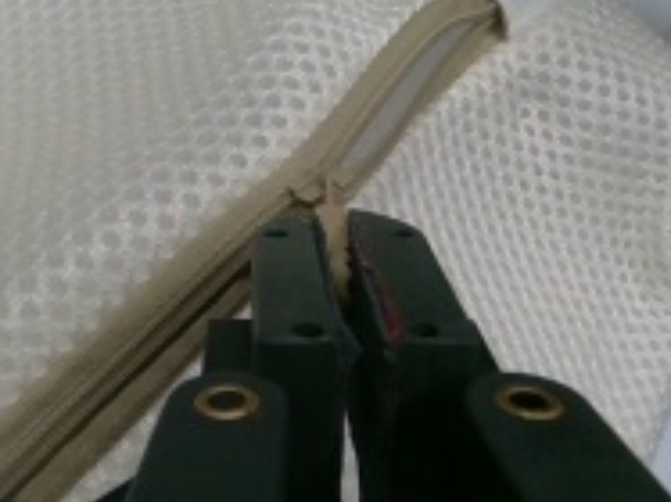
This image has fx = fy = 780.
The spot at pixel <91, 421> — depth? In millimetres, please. 112 millimetres.
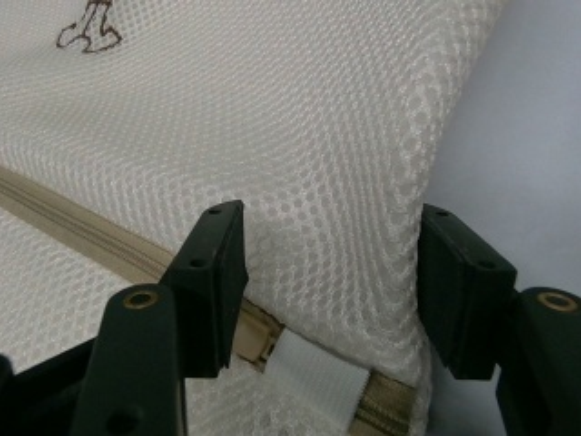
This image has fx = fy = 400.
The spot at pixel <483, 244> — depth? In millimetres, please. 78 millimetres.
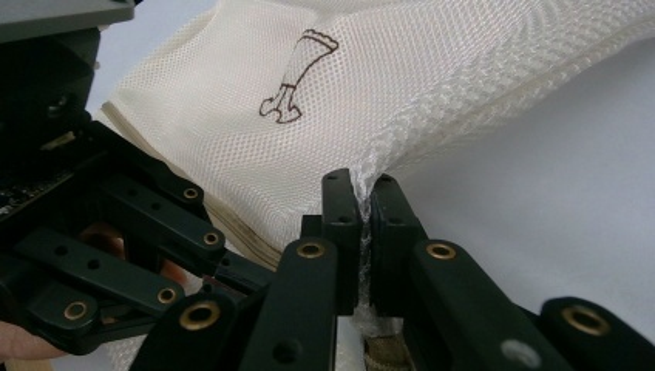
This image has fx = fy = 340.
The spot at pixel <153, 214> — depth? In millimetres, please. 139 millimetres.
